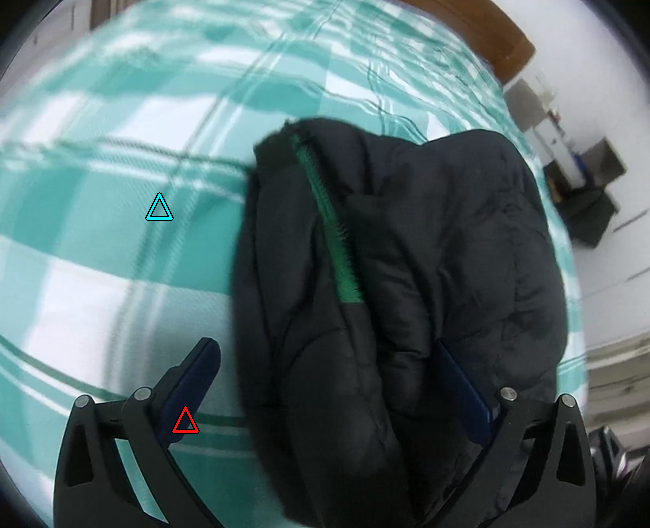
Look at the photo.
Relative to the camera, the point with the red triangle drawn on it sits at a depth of 65 mm.
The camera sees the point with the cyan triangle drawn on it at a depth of 130 mm.
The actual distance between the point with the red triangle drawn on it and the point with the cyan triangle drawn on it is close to 126 mm.
